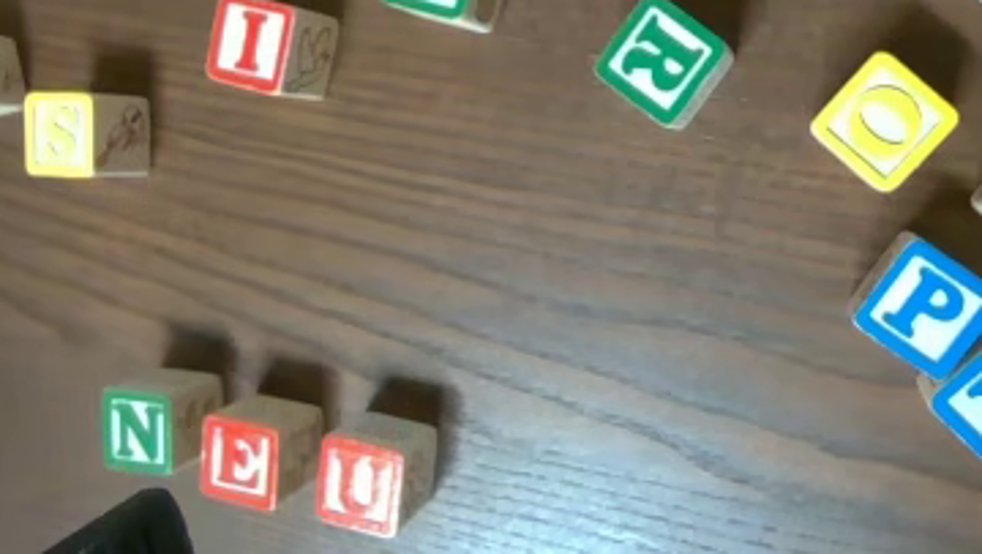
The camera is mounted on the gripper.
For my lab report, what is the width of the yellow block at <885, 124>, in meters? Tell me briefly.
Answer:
0.029 m, roughly.
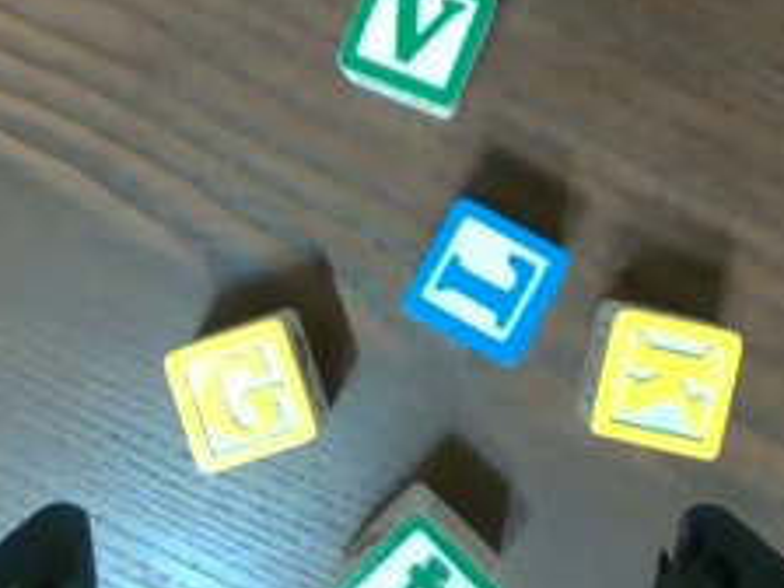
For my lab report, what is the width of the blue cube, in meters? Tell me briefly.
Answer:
0.030 m, roughly.
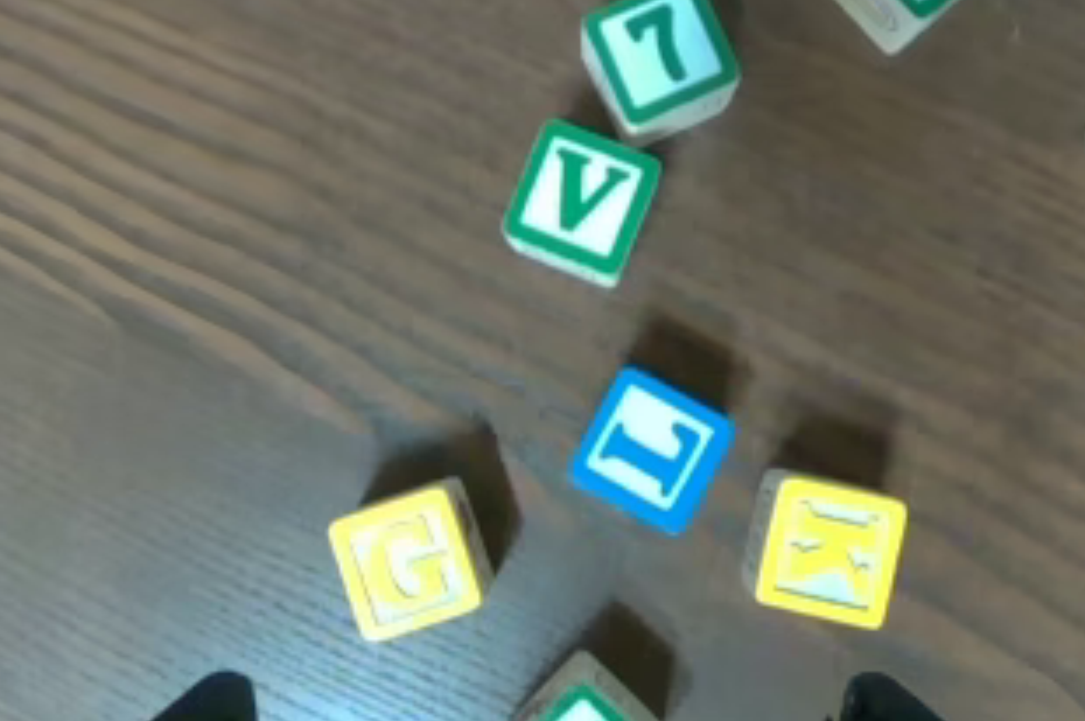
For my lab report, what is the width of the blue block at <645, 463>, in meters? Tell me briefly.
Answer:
0.030 m, roughly.
